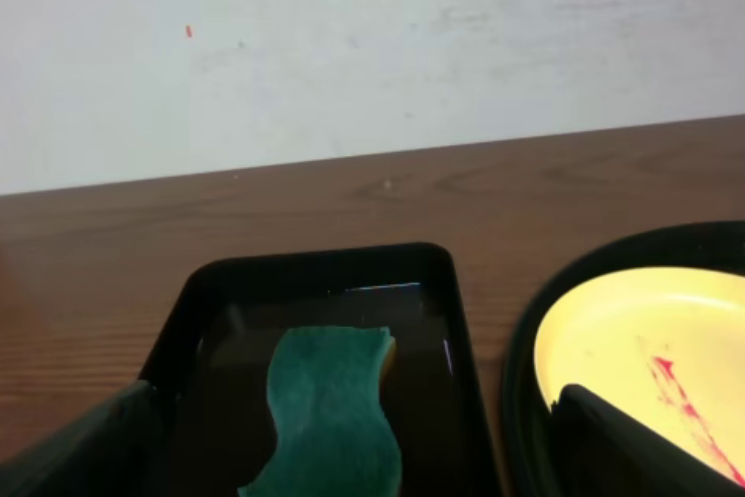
Operator: tool tip to the yellow plate at (698,379), distance please
Robot: around 10.5 in
